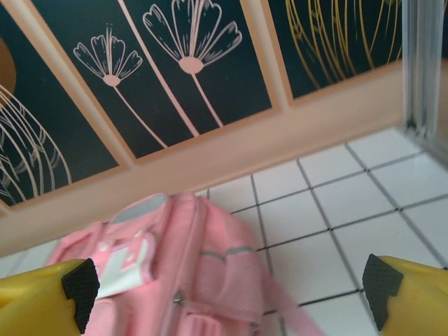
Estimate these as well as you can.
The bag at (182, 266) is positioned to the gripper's left.
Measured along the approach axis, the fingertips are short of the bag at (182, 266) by 15 cm.
